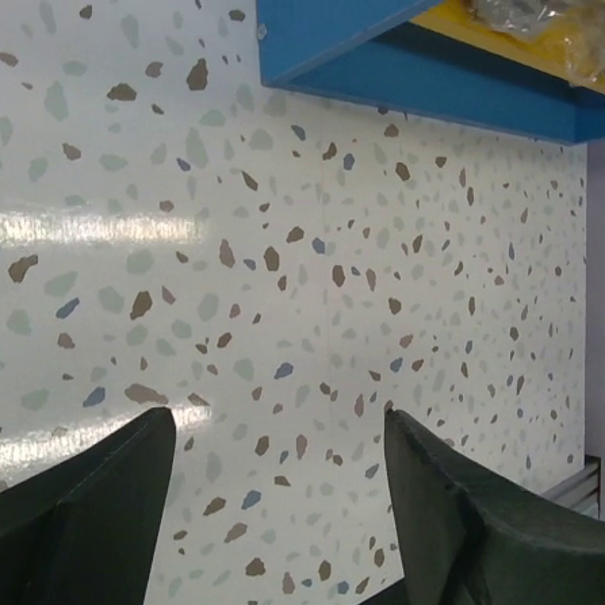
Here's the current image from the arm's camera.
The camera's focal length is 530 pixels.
In the pointing direction, the distance still to close between the jaws and the yellow board at 548,43 is 27.8 cm.
Laterally, the yellow board at 548,43 lies away from the gripper tips by 16.6 cm right.
